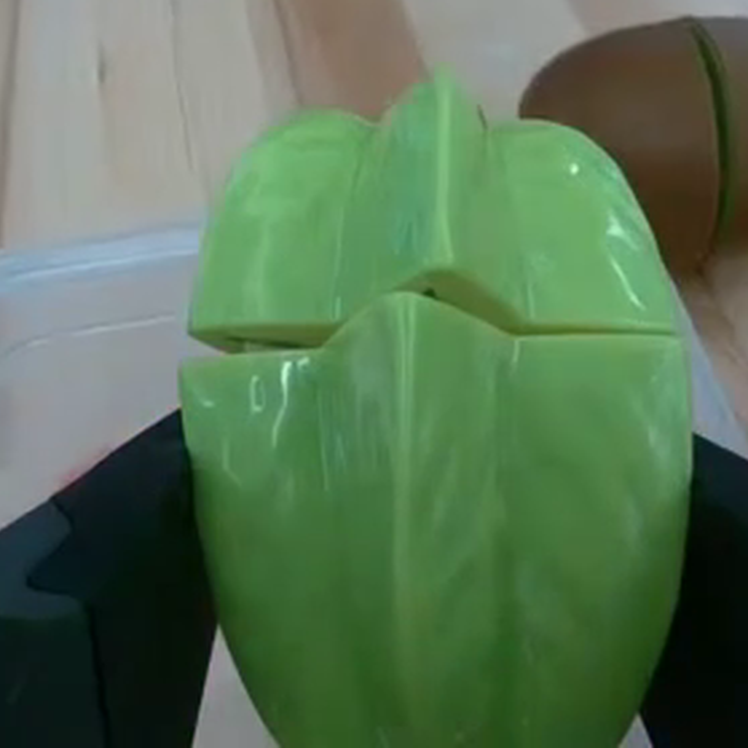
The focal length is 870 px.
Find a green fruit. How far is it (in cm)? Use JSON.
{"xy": [438, 427], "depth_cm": 7.2}
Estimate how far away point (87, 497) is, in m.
0.07
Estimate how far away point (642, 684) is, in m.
0.08
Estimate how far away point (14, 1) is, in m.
0.27
